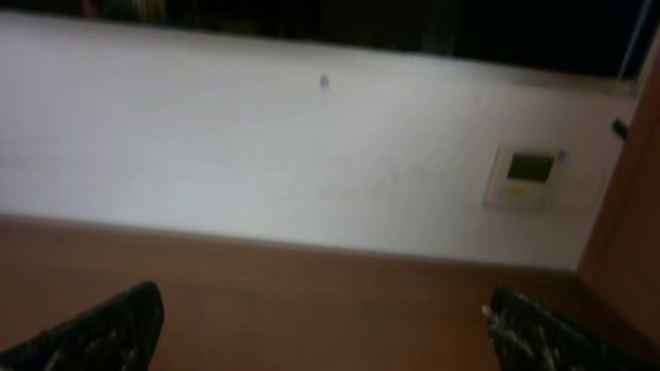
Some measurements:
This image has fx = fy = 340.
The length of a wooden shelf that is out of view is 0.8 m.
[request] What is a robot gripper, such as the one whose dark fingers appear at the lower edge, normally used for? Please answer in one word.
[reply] Grasping
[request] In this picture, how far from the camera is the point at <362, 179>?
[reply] About 0.657 meters
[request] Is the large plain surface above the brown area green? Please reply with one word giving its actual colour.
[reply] White
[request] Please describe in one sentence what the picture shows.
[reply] The blurry picture shows a white wall with a small pale panel bearing a dark rectangle, above a brown surface, with two dark gripper fingers at the lower corners.
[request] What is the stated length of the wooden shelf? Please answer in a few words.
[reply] 0.8 m
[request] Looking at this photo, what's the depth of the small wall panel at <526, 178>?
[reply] About 0.643 meters
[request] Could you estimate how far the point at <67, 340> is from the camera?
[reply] About 0.062 meters
